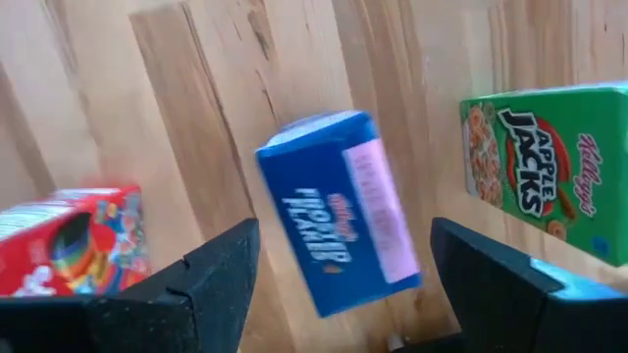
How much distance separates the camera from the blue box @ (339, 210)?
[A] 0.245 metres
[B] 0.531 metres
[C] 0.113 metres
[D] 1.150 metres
[C]
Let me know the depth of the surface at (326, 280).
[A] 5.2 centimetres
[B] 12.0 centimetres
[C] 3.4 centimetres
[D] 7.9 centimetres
[B]
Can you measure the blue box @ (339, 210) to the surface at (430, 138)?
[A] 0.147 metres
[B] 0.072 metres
[A]
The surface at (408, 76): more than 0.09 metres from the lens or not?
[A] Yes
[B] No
[A]
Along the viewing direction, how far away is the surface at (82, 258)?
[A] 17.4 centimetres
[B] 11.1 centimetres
[A]
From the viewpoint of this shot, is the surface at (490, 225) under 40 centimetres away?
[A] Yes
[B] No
[A]
